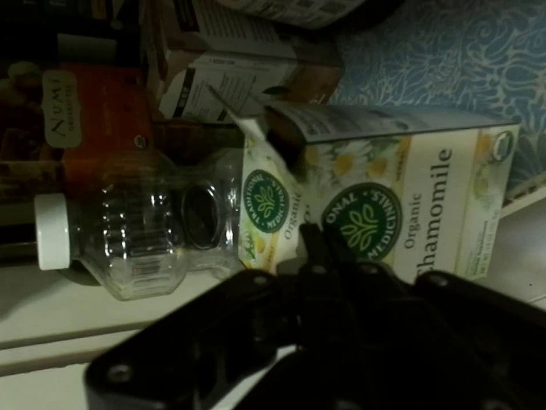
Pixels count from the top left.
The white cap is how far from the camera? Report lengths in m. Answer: approx. 0.207 m
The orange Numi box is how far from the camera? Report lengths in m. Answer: approx. 0.281 m
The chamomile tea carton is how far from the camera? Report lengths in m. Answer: approx. 0.184 m
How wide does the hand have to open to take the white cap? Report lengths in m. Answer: approx. 0.015 m
